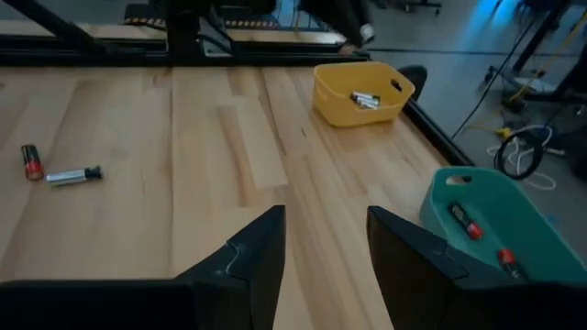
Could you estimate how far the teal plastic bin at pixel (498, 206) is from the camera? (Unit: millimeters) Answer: 348 millimeters
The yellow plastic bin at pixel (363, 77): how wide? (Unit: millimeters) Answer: 164 millimeters
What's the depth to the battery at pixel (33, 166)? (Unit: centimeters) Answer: 31.9 centimeters
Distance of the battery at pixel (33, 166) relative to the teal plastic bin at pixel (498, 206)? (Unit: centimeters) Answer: 52.5 centimeters
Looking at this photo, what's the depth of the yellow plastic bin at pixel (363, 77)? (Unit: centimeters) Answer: 53.0 centimeters
